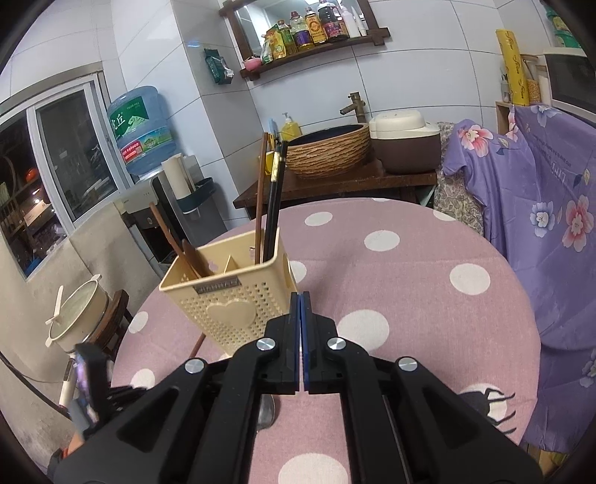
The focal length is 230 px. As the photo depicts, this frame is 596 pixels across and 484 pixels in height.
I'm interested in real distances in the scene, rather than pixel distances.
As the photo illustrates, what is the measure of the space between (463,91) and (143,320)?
1485mm

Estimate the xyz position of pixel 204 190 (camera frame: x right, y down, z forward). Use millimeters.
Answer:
(-388, -209, 872)

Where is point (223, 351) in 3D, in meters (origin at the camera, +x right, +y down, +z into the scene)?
(-0.115, 0.170, 0.309)

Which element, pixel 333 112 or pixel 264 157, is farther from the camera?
pixel 333 112

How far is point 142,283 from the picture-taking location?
37.84 inches

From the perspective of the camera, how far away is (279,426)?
7.70 inches

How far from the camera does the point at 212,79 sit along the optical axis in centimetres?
79.0

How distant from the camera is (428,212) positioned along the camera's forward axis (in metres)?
0.45

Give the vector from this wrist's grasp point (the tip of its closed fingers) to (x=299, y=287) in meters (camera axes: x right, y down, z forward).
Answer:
(0.000, 0.044, 0.258)

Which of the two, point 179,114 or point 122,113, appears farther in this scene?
point 179,114

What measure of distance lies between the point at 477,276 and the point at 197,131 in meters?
1.06

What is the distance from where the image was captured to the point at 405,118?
21.13 inches

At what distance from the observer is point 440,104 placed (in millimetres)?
795

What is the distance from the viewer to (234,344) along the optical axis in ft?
0.90

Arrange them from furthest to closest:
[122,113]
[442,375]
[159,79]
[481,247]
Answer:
[159,79] > [122,113] > [481,247] > [442,375]

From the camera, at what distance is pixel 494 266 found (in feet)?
0.88

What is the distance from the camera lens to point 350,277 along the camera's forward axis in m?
0.37

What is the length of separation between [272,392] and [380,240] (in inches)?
15.78

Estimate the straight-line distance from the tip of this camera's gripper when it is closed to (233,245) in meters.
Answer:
0.16

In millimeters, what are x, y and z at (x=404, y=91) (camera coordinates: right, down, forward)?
(500, -703, 828)

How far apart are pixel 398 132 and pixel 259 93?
2.800 feet

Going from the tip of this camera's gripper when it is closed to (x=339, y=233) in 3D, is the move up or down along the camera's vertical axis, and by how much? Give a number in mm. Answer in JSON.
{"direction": "up", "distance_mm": 51}

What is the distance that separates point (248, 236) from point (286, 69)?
1.09 meters

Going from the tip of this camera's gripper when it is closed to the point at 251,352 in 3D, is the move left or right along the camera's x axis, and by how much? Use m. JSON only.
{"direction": "left", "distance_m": 0.018}

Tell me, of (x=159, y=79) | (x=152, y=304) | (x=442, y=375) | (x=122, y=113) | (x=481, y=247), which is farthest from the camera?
(x=159, y=79)

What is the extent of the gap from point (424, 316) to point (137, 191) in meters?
1.03

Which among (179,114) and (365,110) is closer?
(179,114)
